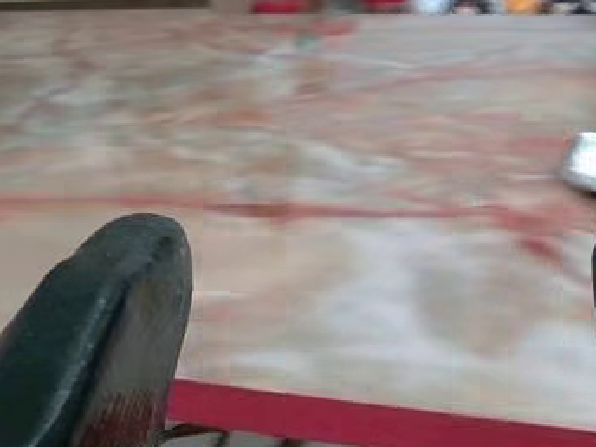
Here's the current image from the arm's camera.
1. Guess how far the spot at pixel column 548, row 262 is from the lens.
29.6cm.
2. How far does the camera sit from the spot at pixel column 375, row 144?
45.1cm.
3. From this vantage point, how far off is the spot at pixel column 515, row 402?
21.2cm.
4. In terms of depth, which comes first from the camera: the spot at pixel column 234, row 45 or the spot at pixel column 489, row 236?
The spot at pixel column 489, row 236.
5. Is the spot at pixel column 557, row 427 farther from the camera than the spot at pixel column 534, row 248, or is it the other way around?
The spot at pixel column 534, row 248.
6. How distant is the spot at pixel column 534, row 248 from the spot at pixel column 515, row 402?
11.2cm.
7. what's the real distance the spot at pixel column 557, row 427 to the spot at pixel column 489, row 236
13.1cm.
